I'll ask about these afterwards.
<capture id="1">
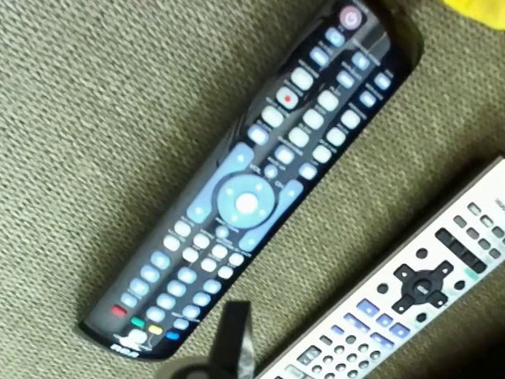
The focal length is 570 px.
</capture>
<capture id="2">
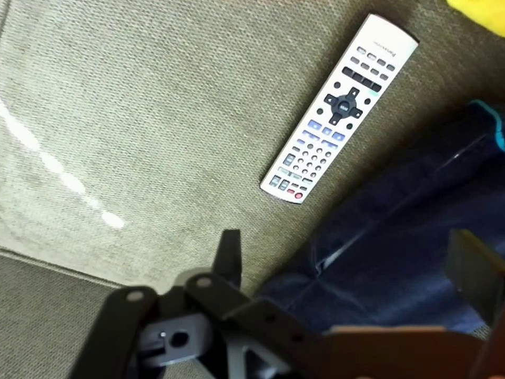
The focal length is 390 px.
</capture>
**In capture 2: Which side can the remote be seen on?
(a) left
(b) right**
(b) right

